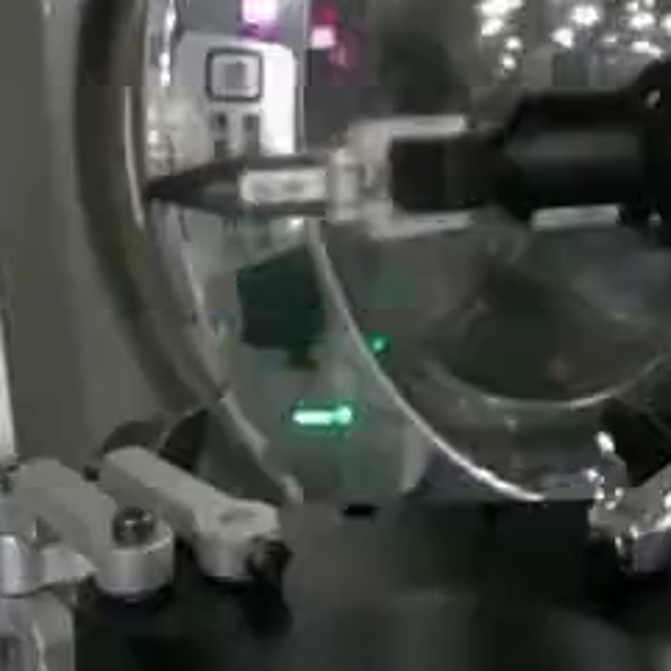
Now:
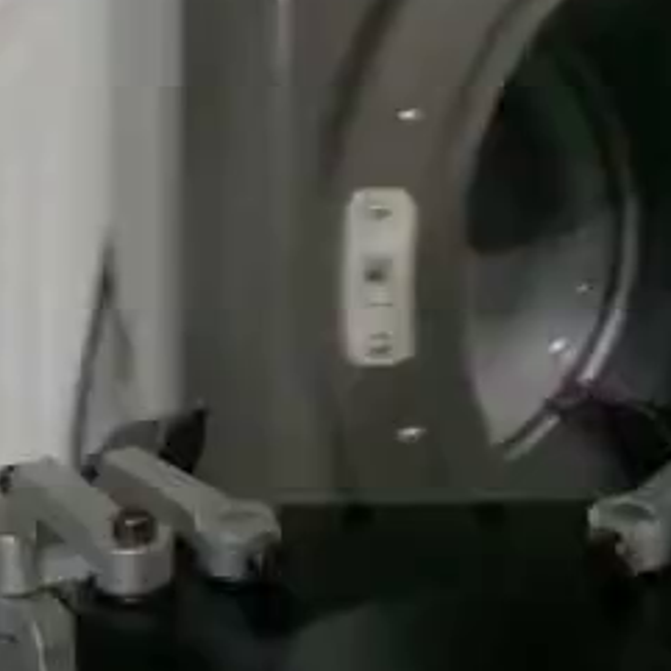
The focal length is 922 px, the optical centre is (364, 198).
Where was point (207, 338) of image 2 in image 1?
[6, 221]
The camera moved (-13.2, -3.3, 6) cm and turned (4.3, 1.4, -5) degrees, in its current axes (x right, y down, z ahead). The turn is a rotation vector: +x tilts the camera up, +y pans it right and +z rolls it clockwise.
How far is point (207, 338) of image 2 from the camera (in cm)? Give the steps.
Same point in image 1: (6, 221)
Lens distortion: small
With the camera's turn undone = (6, 221) rotated by (-4.3, -1.4, 5) degrees = (-25, 258)
Parallax in x = -25 - 207 = -232 px
Pixels from centre = -25 - 364 = -389 px
Depth = (focal length * move right - pixels from centre * move ahead) / parallax = (922 * (-13.2) - (-389) * 6) / (-232) = (-12170.4 - (-2334)) / (-232) = -9836.4 / (-232) = 42.4 cm
